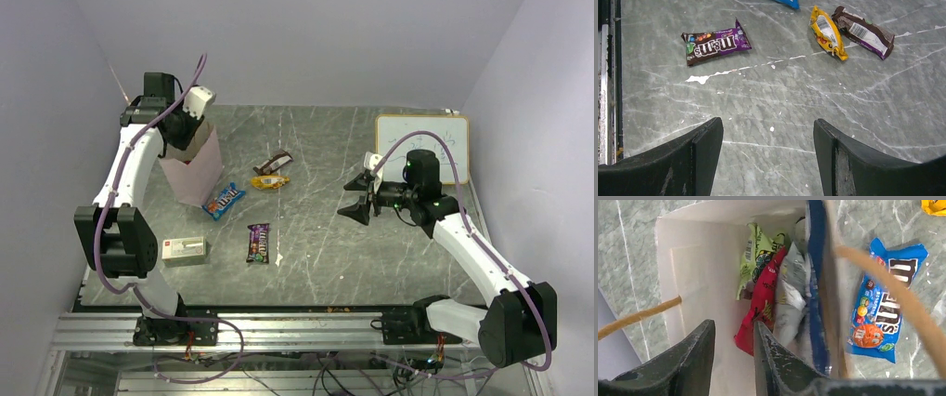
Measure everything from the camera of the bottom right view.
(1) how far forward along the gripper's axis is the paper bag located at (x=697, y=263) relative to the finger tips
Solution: 41 millimeters
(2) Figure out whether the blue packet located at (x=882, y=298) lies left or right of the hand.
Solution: right
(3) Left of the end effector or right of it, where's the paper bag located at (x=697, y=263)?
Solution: left
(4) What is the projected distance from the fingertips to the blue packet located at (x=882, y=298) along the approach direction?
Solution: 98 millimeters
